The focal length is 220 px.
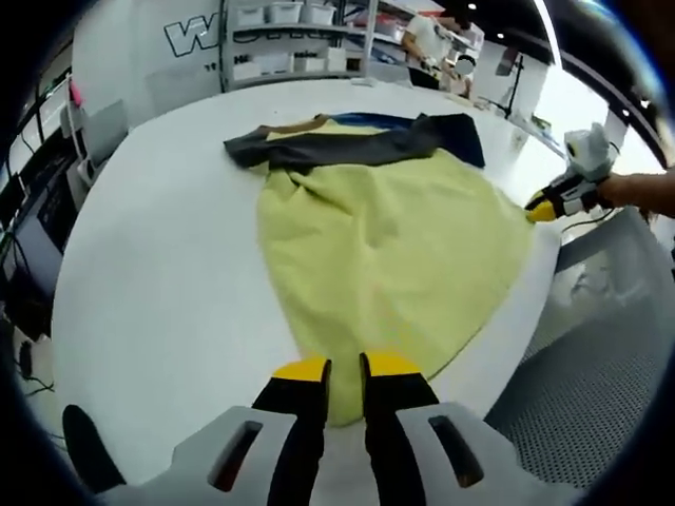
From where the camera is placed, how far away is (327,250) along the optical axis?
0.176m

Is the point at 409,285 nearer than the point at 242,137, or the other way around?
the point at 409,285

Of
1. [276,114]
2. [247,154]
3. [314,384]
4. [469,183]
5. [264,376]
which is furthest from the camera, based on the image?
[276,114]

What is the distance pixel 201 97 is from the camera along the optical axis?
1615 mm

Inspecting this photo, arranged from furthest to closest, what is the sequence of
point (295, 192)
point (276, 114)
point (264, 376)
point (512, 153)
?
point (512, 153)
point (276, 114)
point (295, 192)
point (264, 376)

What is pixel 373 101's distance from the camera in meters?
0.587

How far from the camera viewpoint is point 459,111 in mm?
780

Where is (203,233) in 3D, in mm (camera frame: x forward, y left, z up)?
(183, 131, 18)

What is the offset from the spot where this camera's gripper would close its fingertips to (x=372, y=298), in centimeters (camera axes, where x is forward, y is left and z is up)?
(2.7, -2.4, 1.9)

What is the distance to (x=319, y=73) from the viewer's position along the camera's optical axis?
179.7cm

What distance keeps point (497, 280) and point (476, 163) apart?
0.279 meters

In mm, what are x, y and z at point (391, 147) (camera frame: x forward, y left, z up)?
(318, -79, 166)

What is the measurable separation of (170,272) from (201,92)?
8.594ft

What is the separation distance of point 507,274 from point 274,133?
0.377 m

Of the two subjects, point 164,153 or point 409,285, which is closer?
point 409,285

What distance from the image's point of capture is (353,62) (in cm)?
213.0

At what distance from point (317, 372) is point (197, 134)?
503 mm

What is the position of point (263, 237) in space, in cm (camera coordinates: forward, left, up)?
(18.4, 6.7, 1.3)

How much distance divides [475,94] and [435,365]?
2.475 meters

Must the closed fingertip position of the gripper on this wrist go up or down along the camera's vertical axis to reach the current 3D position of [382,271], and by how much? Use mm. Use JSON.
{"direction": "up", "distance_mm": 36}

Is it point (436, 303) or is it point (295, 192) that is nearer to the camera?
point (436, 303)

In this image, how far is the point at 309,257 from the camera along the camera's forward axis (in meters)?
0.171

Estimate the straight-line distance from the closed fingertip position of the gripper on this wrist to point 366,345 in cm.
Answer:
2.0

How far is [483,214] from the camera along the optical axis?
0.770 feet

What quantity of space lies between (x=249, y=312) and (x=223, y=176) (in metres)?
0.194

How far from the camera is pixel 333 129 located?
1.152 feet

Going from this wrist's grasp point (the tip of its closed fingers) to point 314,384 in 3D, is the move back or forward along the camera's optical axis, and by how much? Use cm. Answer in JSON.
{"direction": "back", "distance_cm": 4.4}
